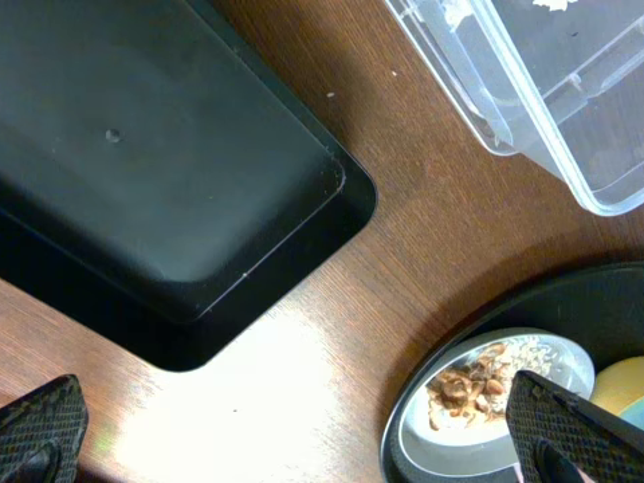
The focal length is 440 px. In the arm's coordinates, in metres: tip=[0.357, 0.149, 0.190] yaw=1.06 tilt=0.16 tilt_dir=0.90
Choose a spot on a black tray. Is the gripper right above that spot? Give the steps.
Black tray: at (631, 309)
Going straight down, the gripper lands at: (250, 148)
Error right in the image ≈ 0.331 m
Error up in the image ≈ -0.154 m
Image right, in the arm's axes = (cos(yaw), sin(yaw)) = (cos(1.06), sin(1.06)) = (0.489, 0.872)
Image up, in the arm's axes = (-sin(yaw), cos(yaw)) = (-0.872, 0.489)
Move = error right * image right + error up * image up = 0.331 * (0.489, 0.872) + (-0.154) * (-0.872, 0.489) = (0.296, 0.213) m
New position = tip + move = (0.357, 0.149) + (0.296, 0.213) = (0.653, 0.362) m
Length of the move = sqrt(0.296^2 + 0.213^2) = 0.365 m
Lined up (within 0.02 m)? 0.365 >= 0.02, so no
